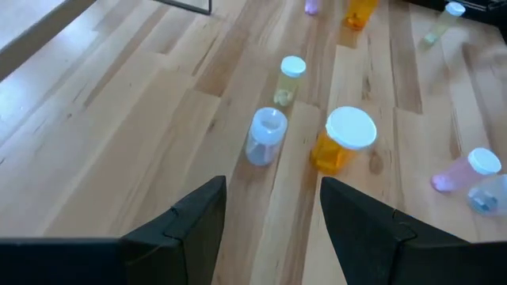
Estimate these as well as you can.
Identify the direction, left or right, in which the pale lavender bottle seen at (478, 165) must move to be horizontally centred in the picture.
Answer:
left
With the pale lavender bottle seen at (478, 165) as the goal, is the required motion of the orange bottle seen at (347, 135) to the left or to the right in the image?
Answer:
right
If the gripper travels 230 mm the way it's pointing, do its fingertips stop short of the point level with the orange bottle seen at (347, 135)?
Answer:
no
